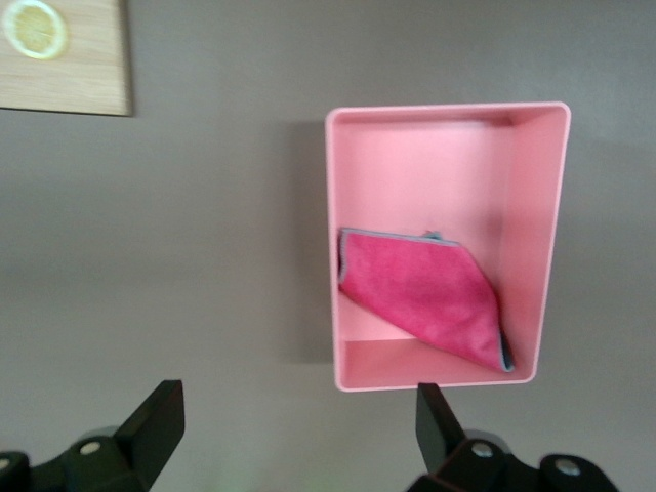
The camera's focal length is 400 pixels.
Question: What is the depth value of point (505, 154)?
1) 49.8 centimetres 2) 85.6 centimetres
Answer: 1

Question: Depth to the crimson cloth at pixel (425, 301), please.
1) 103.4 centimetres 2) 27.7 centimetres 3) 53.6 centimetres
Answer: 3

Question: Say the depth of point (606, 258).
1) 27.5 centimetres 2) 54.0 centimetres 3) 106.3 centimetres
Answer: 2

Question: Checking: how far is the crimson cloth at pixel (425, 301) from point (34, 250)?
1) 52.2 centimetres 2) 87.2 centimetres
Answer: 1

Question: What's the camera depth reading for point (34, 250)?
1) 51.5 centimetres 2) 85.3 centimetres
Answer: 1

